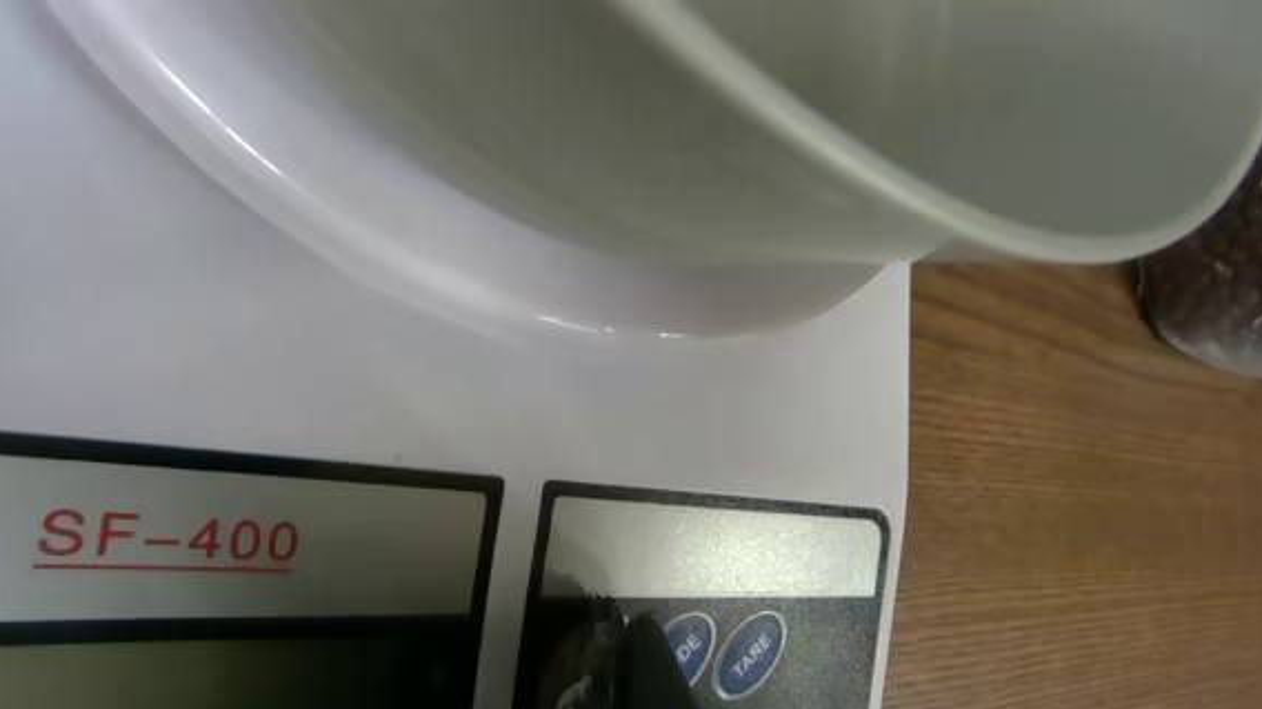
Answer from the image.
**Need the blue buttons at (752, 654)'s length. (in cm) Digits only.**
1.5

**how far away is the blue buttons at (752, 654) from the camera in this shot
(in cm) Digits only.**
11.5

